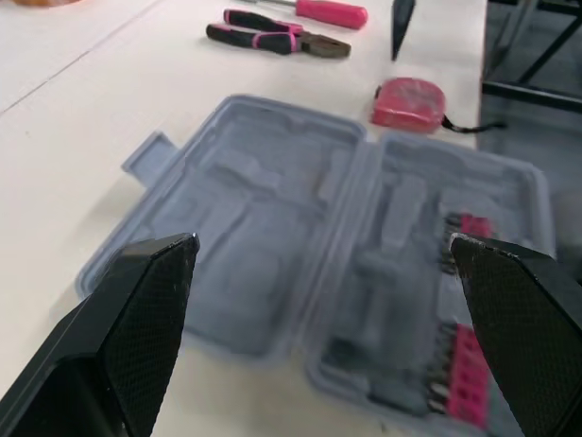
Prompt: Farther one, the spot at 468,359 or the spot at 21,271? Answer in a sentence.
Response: I'd go with the spot at 21,271.

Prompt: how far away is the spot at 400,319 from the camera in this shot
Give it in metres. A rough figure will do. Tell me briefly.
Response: Looks like 0.20 meters.

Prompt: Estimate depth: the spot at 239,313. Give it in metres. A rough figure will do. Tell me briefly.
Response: Approximately 0.20 meters.

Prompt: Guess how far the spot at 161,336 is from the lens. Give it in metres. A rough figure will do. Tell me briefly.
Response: About 0.07 meters from the camera.

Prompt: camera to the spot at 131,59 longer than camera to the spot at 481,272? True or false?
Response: true

